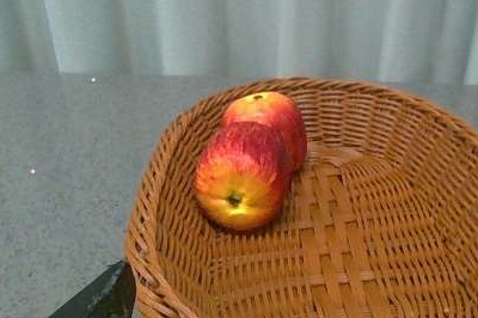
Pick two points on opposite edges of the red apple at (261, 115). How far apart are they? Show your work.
Real span ≈ 6.6 cm
Edge pixels: (237, 99), (306, 144)
Apparent span = sqrt((306 - 237)^2 + (144 - 99)^2) = 82 px
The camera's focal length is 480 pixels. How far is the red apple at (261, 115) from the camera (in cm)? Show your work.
Distance from the camera = focal length * real span / apparent span = 480 * 6.6 / 82 = 38.6 cm
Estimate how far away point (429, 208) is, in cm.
36.3
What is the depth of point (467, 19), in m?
0.644
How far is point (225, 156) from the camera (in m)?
0.309
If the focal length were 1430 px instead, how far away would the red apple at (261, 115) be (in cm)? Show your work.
Distance from the camera = focal length * real span / apparent span = 1430 * 6.6 / 82 = 115.1 cm
